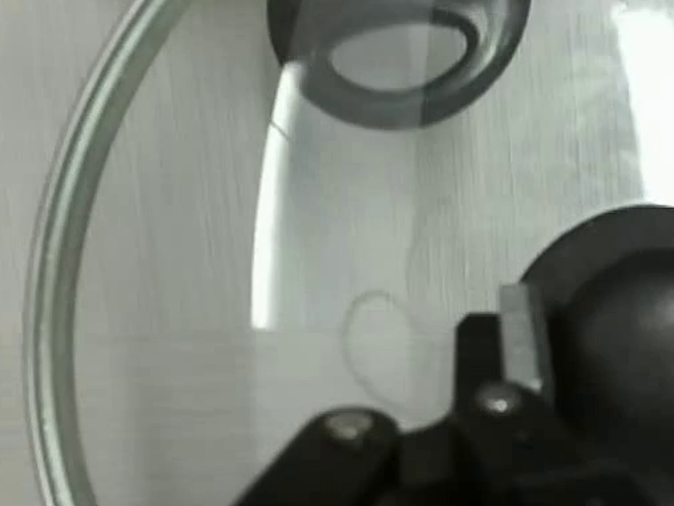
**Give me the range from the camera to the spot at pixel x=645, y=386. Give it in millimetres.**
around 148 mm

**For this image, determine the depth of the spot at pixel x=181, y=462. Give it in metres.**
around 0.46 m

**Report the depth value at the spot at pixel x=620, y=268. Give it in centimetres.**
around 16 cm

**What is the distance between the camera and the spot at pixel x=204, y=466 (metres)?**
around 0.46 m

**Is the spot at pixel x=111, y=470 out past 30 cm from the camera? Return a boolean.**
true

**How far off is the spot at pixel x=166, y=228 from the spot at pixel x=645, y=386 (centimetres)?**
around 32 cm

